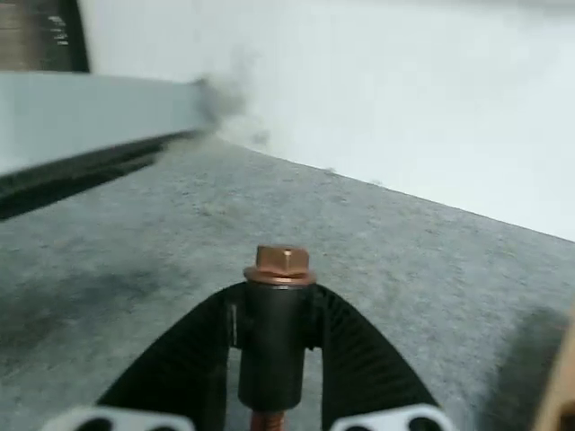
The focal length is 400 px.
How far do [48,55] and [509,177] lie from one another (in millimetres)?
693

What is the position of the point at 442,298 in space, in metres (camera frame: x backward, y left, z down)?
(-0.322, -0.114, 0.066)

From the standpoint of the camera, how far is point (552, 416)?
19.3cm

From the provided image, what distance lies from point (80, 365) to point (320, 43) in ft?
1.267

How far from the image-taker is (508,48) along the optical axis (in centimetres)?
36.9

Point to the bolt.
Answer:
(280,262)

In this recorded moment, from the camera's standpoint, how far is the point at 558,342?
290mm

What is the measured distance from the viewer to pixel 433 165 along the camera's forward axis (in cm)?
44.8

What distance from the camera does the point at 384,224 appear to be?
41.7 centimetres

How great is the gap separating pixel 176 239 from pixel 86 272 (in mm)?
77

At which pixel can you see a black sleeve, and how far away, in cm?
(272, 341), 10.5 cm

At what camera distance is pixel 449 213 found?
1.455ft

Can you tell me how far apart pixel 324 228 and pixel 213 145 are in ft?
0.814

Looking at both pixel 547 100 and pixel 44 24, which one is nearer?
pixel 547 100

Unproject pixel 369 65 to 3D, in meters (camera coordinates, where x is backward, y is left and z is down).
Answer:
(-0.438, -0.077, -0.162)

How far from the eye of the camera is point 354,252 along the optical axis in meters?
0.368

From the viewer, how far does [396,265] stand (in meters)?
0.357

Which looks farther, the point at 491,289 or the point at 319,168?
the point at 319,168

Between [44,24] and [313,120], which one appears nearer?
[313,120]
